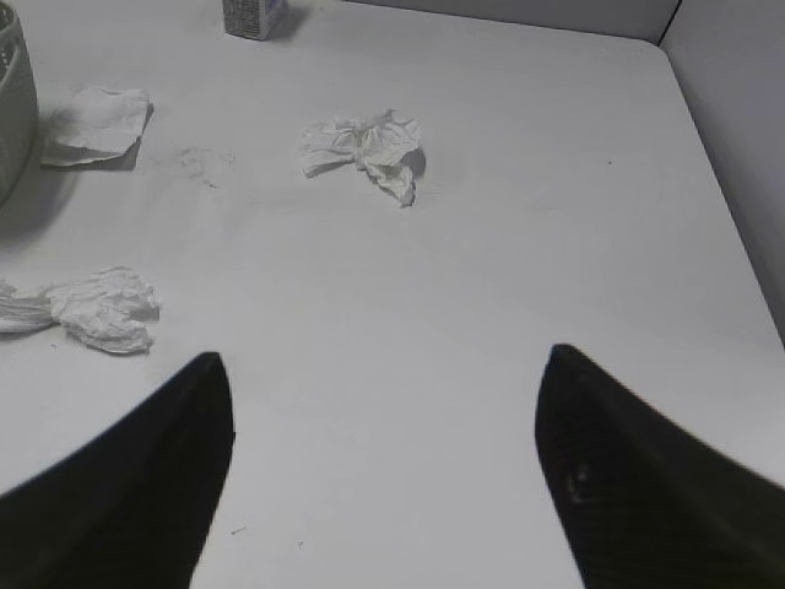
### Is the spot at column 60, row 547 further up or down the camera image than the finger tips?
In the camera image, the spot at column 60, row 547 appears further down.

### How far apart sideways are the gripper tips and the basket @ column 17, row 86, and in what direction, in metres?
Looks like 0.223 metres to the left.

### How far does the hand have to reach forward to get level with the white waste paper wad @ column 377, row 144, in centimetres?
Roughly 37.2 centimetres.

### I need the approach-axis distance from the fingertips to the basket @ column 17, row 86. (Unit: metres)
0.293 metres.

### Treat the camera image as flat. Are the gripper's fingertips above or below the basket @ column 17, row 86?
In the camera image, the gripper's fingertips are below the basket @ column 17, row 86.

